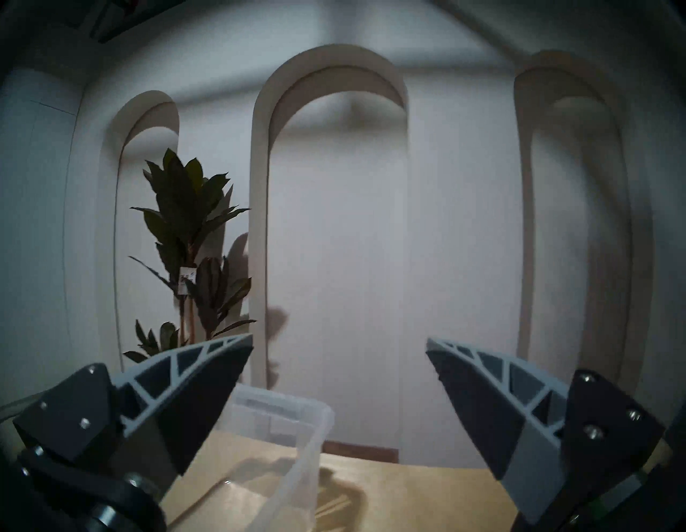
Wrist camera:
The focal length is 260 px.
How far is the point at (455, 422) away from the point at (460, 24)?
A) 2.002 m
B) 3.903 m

A) 2.002 m

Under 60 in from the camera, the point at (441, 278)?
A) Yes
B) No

A) Yes

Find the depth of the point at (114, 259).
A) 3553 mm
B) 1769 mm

B) 1769 mm

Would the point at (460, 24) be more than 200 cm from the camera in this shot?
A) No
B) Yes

A) No

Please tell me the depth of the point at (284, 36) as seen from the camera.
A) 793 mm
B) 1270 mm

B) 1270 mm

